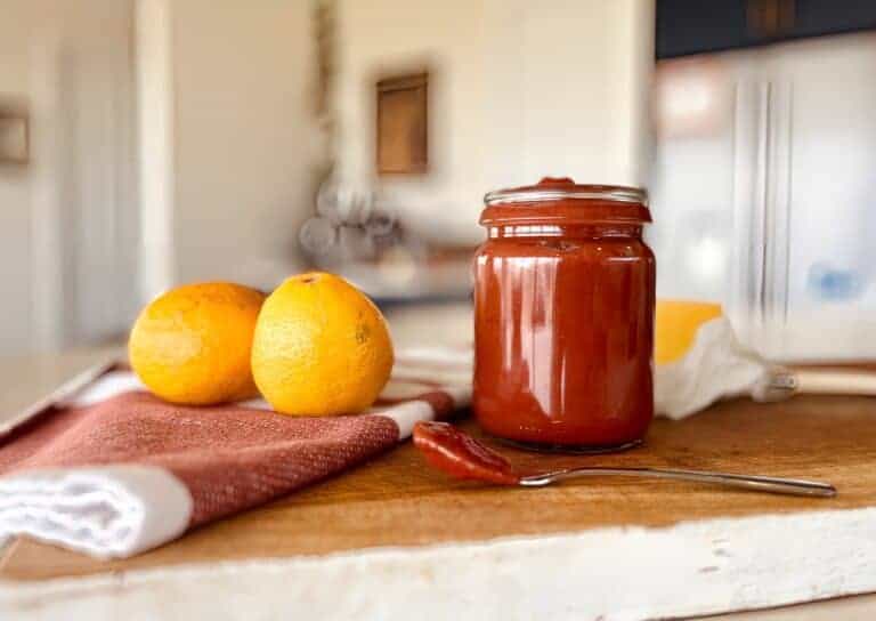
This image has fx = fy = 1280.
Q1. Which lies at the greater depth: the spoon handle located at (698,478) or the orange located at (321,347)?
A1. the orange

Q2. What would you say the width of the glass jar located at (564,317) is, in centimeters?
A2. 8.0 cm

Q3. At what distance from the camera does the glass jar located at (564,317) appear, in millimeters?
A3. 573 mm

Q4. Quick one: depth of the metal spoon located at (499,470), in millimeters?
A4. 519 mm

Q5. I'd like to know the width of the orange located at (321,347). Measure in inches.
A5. 2.7 in

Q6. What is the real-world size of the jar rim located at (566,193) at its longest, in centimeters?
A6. 7.3 cm

